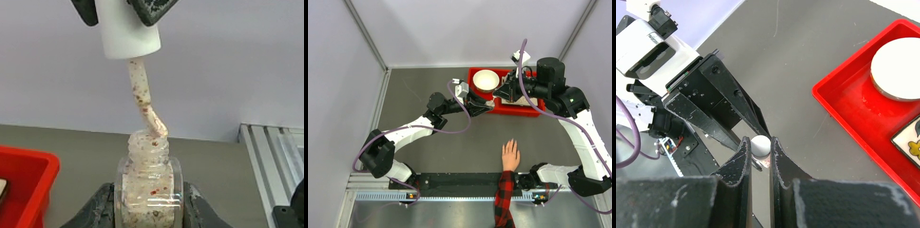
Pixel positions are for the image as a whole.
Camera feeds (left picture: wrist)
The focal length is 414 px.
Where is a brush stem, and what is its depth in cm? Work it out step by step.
Pixel: (142, 93)
Opposite edges: (131, 59), (158, 136)
Size in pixels = √((158 - 131)² + (136 - 59)²) = 82 px
Actual size ≈ 2.5 cm
Distance from the camera = focal length · actual size / size in pixels = 414 · 2.5 / 82 = 12.6 cm
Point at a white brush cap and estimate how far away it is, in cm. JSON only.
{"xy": [120, 9], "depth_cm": 10.5}
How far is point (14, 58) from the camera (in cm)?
69.4
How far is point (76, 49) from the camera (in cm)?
68.1
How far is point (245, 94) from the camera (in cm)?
72.4
